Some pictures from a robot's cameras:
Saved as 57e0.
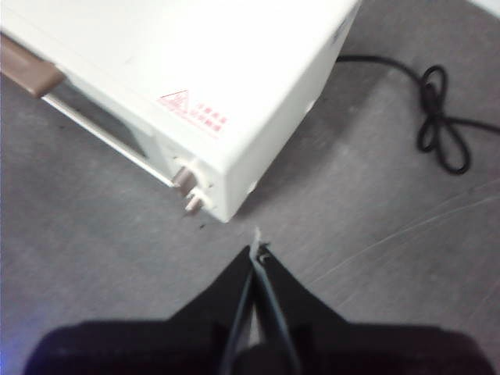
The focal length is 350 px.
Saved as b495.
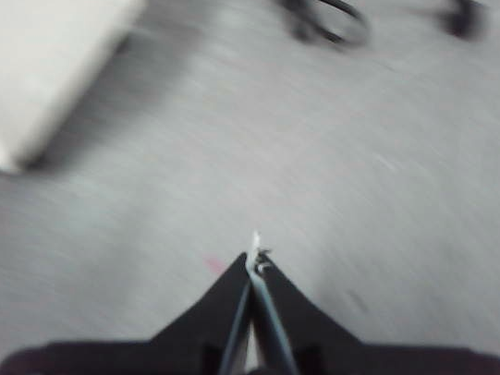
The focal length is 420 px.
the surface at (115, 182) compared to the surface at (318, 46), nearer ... The surface at (115, 182)
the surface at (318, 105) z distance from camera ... 0.359 meters
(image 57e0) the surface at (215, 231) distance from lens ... 0.418 meters
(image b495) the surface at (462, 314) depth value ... 0.250 meters
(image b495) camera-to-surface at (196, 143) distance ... 0.321 meters
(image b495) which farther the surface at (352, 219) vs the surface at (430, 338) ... The surface at (352, 219)
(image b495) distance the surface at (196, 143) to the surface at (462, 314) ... 0.213 meters
